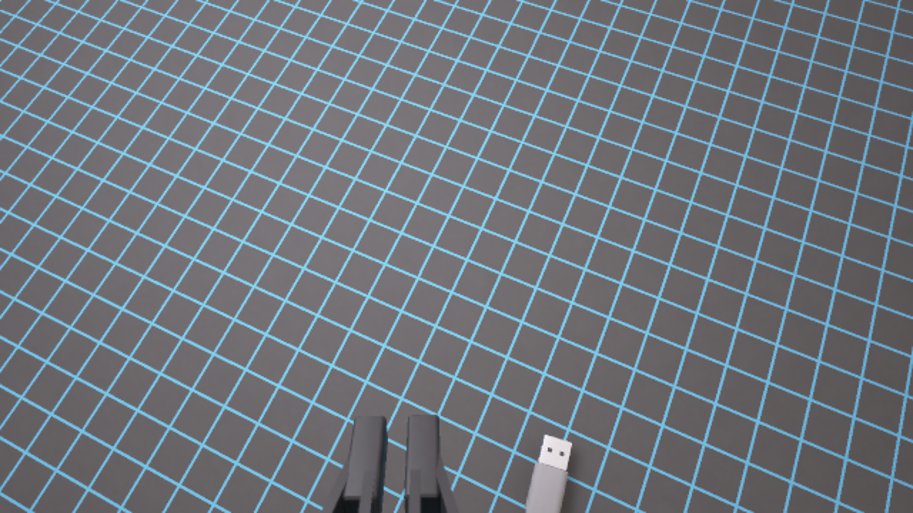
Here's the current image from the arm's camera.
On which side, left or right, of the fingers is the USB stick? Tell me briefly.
The USB stick? right.
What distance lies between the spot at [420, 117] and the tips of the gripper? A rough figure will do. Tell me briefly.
Estimated at 208 mm.
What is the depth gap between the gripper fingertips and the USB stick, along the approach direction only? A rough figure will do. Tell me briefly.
Roughly 47 mm.
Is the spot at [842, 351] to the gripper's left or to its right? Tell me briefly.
Hmm, right.
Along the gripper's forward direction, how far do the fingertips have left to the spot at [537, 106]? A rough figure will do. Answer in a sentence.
The spot at [537, 106] is 207 mm ahead.
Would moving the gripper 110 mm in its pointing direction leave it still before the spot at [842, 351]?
nope
